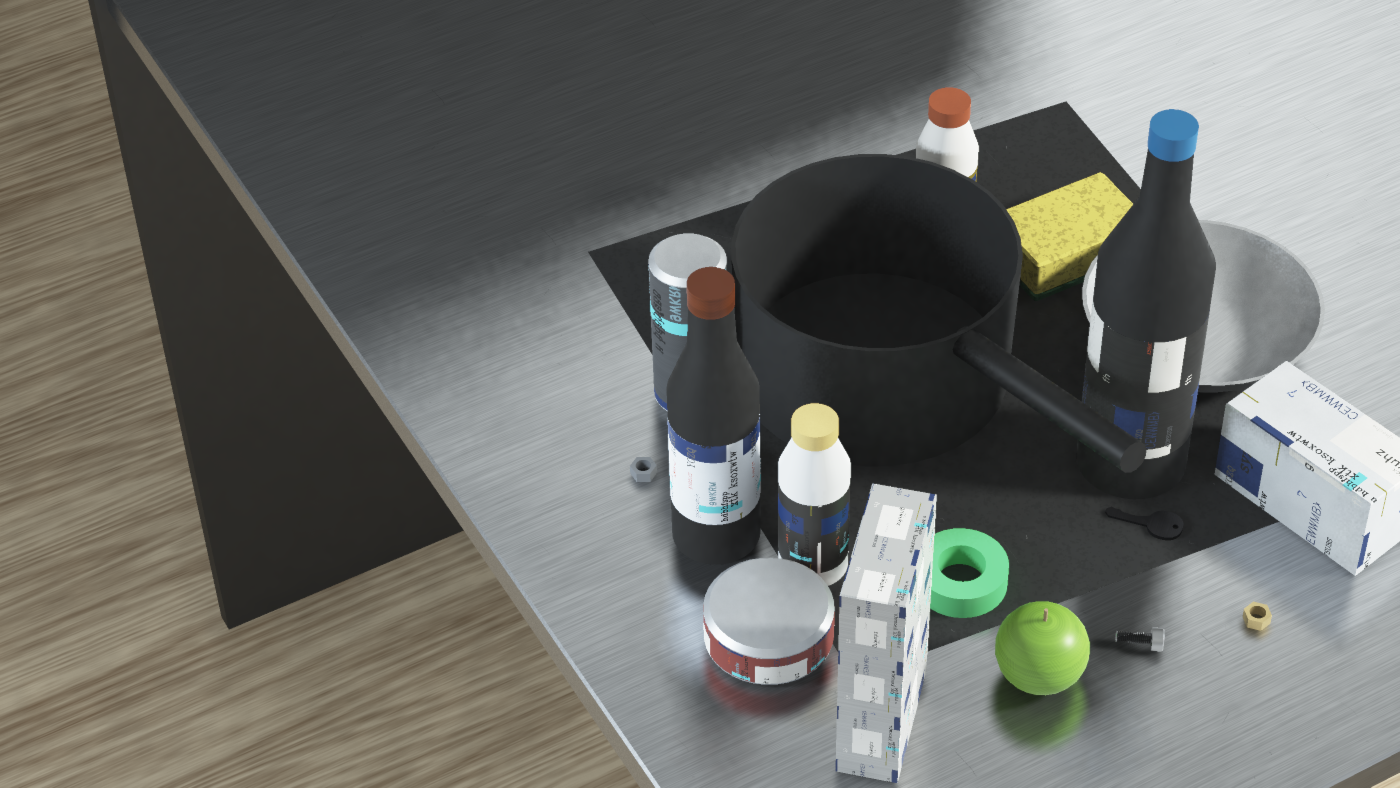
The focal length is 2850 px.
Is the box @ (884, 632) less than 2.6 feet from the camera? no
Is point (1053, 204) less than 3 feet from the camera? no
Is the key @ (1153, 522) less than 10 feet from the camera? yes
Is the bottle @ (1151, 318) less than 10 feet from the camera? yes
Is the nut @ (643, 464) less than 4 feet from the camera? no
Is point (886, 339) less than 5 feet from the camera? no
How much further away from here is point (860, 245) than point (1211, 775)? Roughly is fine. Don't use digits. one foot
